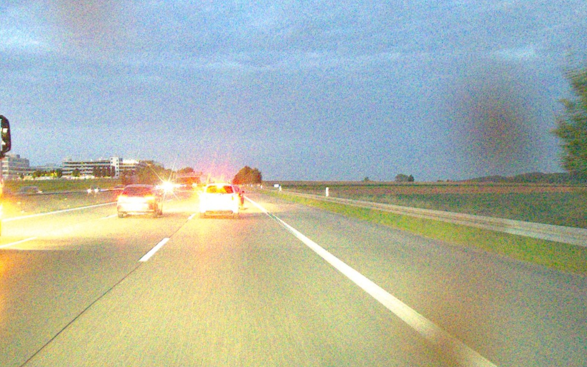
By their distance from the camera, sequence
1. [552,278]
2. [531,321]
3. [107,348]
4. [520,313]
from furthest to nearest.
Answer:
[552,278]
[520,313]
[531,321]
[107,348]

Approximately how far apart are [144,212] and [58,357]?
83.0 feet

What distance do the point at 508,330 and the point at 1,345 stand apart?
202 inches

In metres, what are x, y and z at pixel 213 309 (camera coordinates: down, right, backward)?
(1.47, -0.98, -9.51)

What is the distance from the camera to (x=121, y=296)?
10436 millimetres

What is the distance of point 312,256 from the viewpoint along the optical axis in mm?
16596

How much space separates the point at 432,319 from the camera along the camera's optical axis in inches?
353

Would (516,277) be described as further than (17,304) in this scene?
Yes

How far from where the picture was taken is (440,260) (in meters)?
16.0

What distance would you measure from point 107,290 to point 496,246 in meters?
10.4

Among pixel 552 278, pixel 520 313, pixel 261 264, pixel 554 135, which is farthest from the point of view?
pixel 554 135

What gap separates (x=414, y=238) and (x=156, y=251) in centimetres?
839

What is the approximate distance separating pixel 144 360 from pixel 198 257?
9613 millimetres

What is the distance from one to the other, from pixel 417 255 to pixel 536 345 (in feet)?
31.6

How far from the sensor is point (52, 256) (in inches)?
630

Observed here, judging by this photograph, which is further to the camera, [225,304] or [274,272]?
[274,272]

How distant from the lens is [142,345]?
7.30m

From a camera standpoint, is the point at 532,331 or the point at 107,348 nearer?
the point at 107,348

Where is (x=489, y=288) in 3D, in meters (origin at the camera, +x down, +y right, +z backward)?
(1.49, 2.90, -11.77)

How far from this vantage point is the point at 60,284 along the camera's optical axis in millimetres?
11569

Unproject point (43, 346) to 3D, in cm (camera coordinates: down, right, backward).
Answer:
(145, -233, -711)

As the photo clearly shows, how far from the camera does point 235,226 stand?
93.3 ft

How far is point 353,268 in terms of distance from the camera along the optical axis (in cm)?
1436
